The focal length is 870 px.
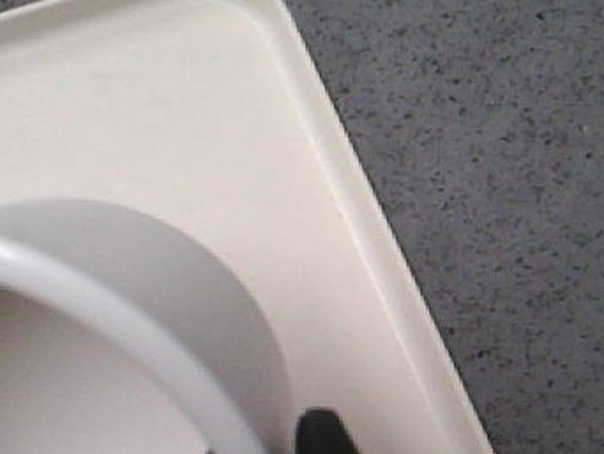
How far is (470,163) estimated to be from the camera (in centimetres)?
30.6

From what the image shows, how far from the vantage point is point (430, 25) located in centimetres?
32.2

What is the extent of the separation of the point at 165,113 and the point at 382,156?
0.251ft

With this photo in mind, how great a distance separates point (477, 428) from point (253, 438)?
18.5 centimetres

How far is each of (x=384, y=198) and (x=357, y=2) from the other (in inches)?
3.01

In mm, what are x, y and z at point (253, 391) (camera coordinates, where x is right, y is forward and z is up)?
(-12, 217, -41)

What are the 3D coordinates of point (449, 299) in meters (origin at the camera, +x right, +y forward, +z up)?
(0.049, 0.290, -0.024)

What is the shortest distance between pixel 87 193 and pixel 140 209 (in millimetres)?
19

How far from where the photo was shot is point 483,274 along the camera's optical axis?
0.29 m

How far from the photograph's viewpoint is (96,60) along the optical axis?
0.991ft

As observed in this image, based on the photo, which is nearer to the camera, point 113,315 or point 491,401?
point 113,315

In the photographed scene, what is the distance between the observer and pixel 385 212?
0.30 metres

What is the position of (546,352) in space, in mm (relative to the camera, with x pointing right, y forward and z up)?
(80, 288, -41)

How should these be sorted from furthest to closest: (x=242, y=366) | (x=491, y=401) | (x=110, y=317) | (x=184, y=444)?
(x=491, y=401) → (x=242, y=366) → (x=184, y=444) → (x=110, y=317)

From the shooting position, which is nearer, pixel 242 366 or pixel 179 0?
pixel 242 366

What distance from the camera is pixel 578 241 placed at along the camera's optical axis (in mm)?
301

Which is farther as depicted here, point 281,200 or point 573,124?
point 573,124

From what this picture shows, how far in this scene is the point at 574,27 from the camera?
0.33 metres

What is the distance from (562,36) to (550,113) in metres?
0.03

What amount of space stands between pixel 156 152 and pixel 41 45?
56 mm

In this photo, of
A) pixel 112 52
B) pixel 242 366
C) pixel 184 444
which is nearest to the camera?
pixel 184 444

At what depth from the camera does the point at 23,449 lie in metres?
0.17

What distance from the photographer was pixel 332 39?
31.7 cm
